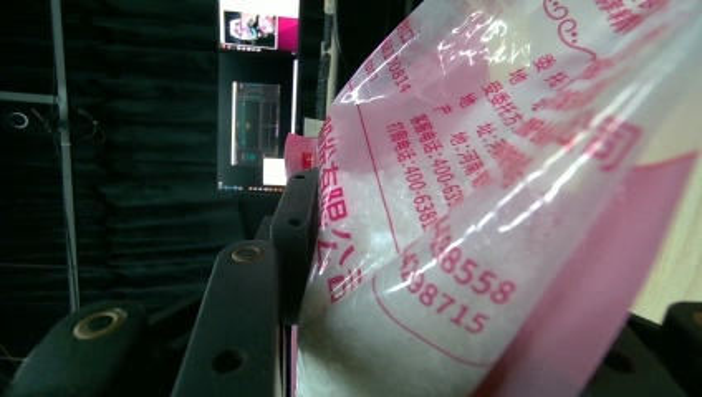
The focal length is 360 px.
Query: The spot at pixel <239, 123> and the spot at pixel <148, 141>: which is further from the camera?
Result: the spot at pixel <148, 141>
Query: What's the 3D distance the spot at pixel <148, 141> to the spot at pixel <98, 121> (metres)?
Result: 0.32 metres
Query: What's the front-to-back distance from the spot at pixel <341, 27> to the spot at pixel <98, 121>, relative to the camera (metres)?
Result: 1.12 metres
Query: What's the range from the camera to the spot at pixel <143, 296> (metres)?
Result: 2.41 metres
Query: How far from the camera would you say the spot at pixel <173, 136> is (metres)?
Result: 2.24 metres
